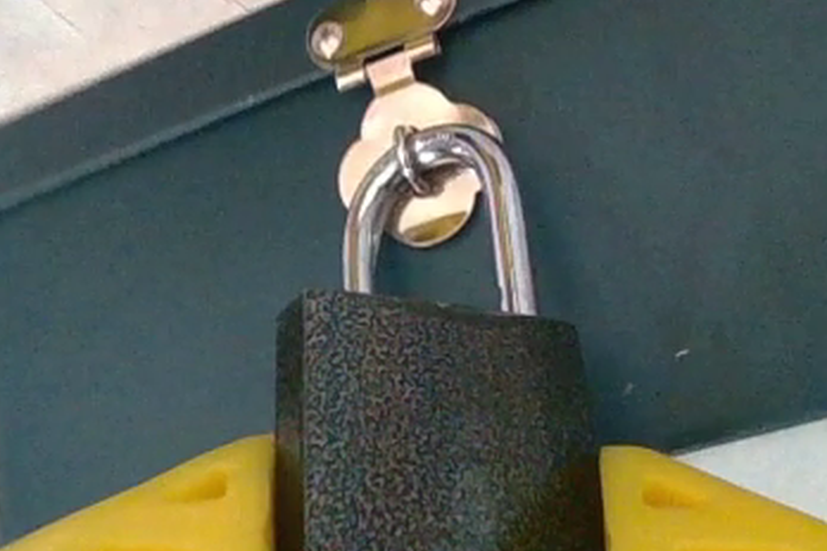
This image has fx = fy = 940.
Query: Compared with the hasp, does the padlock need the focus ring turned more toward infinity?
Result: no
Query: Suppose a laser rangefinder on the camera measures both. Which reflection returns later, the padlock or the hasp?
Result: the hasp
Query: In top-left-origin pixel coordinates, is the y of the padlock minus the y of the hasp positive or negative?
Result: positive
